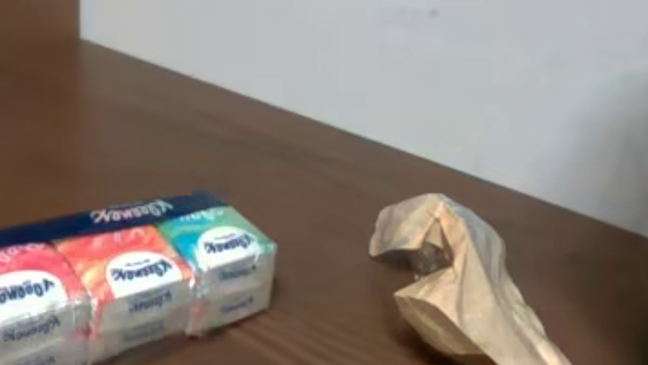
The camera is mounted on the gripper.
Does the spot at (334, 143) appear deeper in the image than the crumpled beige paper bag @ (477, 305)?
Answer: yes
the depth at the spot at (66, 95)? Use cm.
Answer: approx. 60.4 cm
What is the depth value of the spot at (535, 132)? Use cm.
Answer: approx. 58.3 cm
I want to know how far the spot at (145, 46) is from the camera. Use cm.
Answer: approx. 72.2 cm
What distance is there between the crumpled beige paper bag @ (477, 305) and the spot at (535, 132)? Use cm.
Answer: approx. 29.6 cm
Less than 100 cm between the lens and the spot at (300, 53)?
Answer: yes
